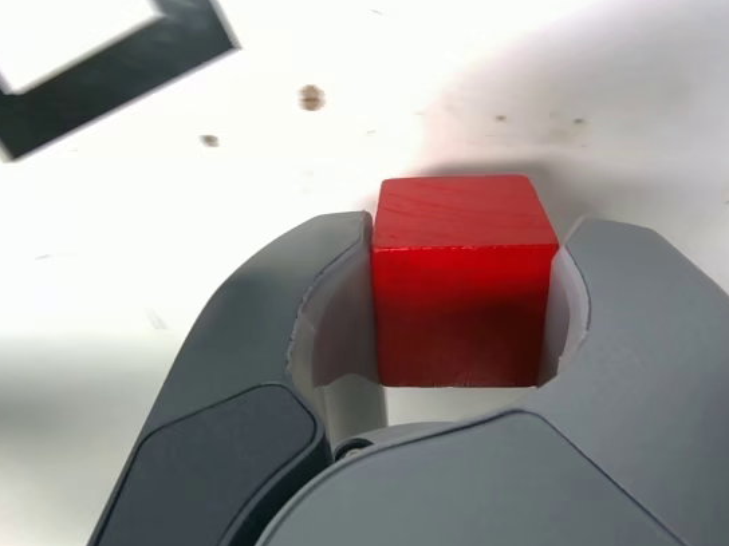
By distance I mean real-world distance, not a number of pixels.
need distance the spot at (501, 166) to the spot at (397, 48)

The Euclidean distance from the spot at (501, 166) to the spot at (397, 48) measures 50mm.

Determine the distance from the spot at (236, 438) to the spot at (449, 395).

Measured point to point, the spot at (236, 438) and the spot at (449, 395) are 155mm apart.

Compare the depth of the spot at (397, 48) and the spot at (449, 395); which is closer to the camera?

Between the spot at (397, 48) and the spot at (449, 395), the lens is nearest to the spot at (397, 48).

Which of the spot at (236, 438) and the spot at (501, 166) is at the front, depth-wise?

In this photo, of the spot at (236, 438) and the spot at (501, 166), the one closer to the camera is the spot at (236, 438).

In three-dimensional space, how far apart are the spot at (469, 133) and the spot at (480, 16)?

The straight-line distance between the spot at (469, 133) and the spot at (480, 16) is 34mm.

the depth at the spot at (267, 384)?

As far as I can tell, the spot at (267, 384) is 76mm from the camera.

